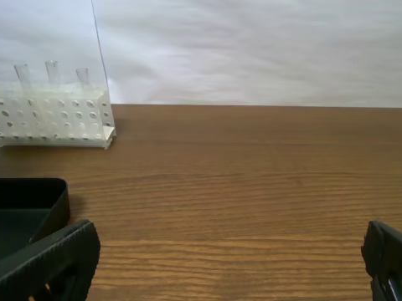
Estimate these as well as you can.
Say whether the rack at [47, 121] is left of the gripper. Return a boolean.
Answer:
true
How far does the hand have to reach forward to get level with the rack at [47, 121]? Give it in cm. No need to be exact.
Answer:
30
